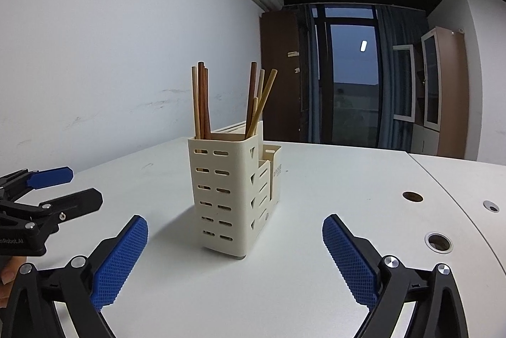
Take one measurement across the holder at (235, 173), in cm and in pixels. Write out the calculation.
Actual size ~ 16.4 cm
Edges: (233, 132), (245, 255)
Size in the image = sqrt((245 - 233)**2 + (255 - 132)**2) = 124 px
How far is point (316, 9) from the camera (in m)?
2.58
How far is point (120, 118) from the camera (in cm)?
87.7
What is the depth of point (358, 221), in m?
0.33
